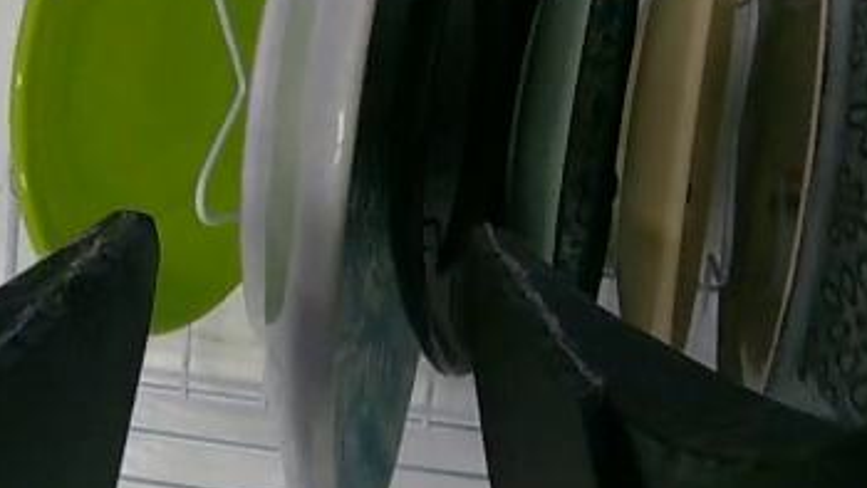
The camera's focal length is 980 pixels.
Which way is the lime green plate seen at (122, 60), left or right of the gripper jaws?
Left

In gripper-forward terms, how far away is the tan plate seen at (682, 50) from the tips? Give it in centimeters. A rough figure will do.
About 7 centimeters

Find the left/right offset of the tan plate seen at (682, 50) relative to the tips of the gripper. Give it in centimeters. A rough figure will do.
Right 8 centimeters

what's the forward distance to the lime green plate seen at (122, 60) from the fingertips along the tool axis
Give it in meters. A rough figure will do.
About 0.10 meters

